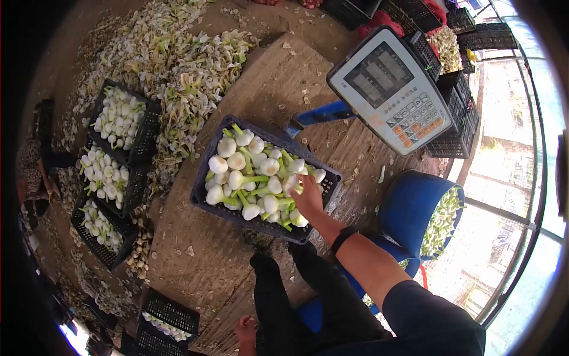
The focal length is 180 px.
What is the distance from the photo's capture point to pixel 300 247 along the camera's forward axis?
0.947 metres

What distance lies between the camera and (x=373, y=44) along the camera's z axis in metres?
0.208

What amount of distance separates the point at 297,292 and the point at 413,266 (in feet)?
3.168

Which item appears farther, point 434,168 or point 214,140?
point 434,168

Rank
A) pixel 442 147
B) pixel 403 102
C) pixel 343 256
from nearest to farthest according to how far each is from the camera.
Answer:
pixel 403 102
pixel 343 256
pixel 442 147

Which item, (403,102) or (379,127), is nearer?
(403,102)

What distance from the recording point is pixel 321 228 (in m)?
0.441

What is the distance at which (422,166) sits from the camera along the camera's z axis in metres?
1.369

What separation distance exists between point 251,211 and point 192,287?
0.865 m

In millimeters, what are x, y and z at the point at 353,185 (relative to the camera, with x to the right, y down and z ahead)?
(371, 61, 1074)

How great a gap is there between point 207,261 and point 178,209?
358 mm

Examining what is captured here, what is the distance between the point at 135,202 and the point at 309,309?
58.49 inches

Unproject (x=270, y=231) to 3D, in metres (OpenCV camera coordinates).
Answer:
(-0.078, 0.196, 0.610)

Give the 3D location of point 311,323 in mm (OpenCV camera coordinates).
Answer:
(157, 1265, 1182)

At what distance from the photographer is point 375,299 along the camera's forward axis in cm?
26.6

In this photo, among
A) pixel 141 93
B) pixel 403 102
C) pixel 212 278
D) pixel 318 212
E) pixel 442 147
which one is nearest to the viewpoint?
pixel 403 102

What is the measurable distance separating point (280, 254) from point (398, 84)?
3.346ft

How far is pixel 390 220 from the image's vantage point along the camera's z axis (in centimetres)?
112.1

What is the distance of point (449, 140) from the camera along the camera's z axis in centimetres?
106.1

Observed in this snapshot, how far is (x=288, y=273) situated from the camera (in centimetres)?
105.6

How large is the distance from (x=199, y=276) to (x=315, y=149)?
40.66 inches

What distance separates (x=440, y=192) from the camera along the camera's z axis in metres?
0.793

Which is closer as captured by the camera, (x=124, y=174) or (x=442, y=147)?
(x=124, y=174)
